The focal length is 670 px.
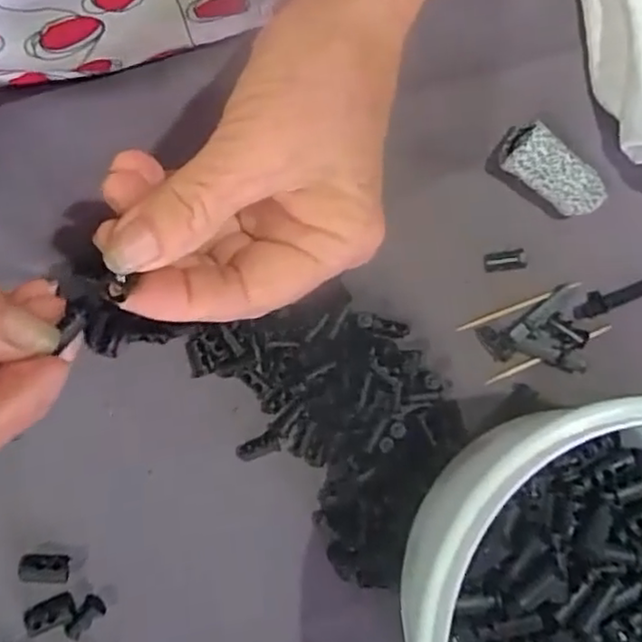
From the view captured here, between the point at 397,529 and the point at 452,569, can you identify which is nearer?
the point at 452,569

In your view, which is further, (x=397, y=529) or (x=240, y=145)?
(x=397, y=529)

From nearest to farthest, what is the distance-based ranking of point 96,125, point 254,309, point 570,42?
point 254,309, point 96,125, point 570,42

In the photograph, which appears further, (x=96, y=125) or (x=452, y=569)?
(x=96, y=125)

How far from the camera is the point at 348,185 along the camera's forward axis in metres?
0.20

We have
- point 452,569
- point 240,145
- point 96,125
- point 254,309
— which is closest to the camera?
point 240,145

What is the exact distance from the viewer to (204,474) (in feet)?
0.97

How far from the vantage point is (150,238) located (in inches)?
7.46

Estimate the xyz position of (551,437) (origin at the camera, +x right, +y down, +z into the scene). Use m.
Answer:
(0.073, 0.035, 0.238)

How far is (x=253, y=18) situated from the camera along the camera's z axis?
0.27 meters

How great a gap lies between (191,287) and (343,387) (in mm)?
104

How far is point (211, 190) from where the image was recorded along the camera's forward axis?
18.6cm

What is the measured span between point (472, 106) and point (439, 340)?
0.363 feet

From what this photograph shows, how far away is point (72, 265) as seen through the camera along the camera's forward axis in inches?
11.12

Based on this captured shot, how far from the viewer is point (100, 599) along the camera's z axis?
0.28 metres

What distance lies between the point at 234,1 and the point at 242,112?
0.307 feet

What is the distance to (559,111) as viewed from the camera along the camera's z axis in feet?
1.03

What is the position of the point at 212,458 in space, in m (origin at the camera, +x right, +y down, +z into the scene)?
(-0.048, 0.056, 0.295)

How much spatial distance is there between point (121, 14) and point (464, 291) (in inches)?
7.37

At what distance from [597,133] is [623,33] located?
0.151ft

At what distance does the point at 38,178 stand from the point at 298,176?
148 millimetres

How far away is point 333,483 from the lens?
0.969 feet

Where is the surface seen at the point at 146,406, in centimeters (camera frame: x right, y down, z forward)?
(-7.6, 3.5, 28.9)
